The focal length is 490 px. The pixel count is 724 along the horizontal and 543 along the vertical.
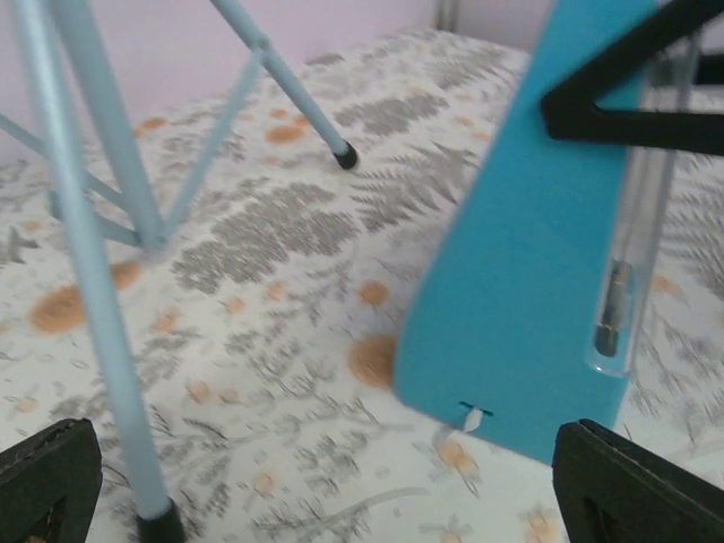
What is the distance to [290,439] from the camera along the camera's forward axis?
0.821ft

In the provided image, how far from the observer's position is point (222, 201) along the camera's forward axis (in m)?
0.415

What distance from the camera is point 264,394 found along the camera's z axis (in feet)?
0.887

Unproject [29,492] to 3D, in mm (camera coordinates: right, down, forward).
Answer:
(-51, 34, 70)

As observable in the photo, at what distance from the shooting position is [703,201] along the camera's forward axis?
0.404m

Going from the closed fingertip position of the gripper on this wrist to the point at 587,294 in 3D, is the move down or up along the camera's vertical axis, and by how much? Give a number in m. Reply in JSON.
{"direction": "up", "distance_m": 0.025}

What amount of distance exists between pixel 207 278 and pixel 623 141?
0.884ft

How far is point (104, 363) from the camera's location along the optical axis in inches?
7.20

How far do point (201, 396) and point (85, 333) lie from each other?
0.101 metres

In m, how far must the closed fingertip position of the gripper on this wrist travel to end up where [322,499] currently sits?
0.152

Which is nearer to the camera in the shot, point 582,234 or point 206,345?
point 582,234

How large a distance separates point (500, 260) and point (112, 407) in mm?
166

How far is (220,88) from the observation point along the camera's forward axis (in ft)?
1.975

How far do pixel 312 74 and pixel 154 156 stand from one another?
25.6cm

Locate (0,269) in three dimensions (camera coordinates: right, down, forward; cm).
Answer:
(-27.8, -0.1, 35.0)

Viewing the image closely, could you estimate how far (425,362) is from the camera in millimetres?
246

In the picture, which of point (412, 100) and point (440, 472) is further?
point (412, 100)

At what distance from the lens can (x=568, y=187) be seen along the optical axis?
0.176 m

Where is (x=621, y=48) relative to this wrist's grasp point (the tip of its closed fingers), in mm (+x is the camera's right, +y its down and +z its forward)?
(78, -95, 45)

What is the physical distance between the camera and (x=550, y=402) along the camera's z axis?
8.86 inches

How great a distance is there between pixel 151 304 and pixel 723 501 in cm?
31.8

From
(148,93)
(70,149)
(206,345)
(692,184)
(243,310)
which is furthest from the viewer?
(148,93)

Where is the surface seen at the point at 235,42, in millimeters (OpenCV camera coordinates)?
(-155, -281, 586)

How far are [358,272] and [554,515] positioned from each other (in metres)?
0.185

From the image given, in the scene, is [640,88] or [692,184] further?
[692,184]

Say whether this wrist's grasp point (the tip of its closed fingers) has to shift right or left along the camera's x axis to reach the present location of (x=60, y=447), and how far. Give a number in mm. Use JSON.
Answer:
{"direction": "left", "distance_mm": 44}

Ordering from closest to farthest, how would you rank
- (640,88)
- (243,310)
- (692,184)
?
(640,88), (243,310), (692,184)
